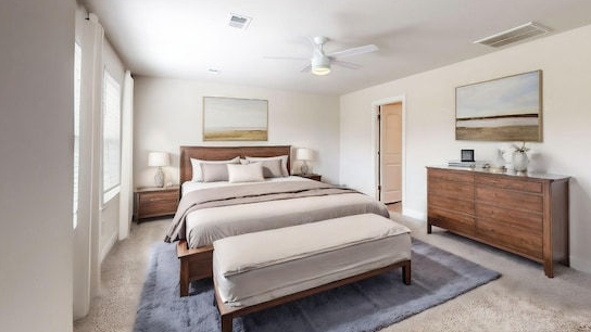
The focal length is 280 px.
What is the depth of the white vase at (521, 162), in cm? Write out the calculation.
Endpoints: (519, 150), (519, 172)
Actual span ≈ 24.0 cm
Span in the image = 172 - 150 = 22 px
Distance from the camera = focal length × actual span / span in the image = 280 × 24.0 / 22 = 305.5 cm
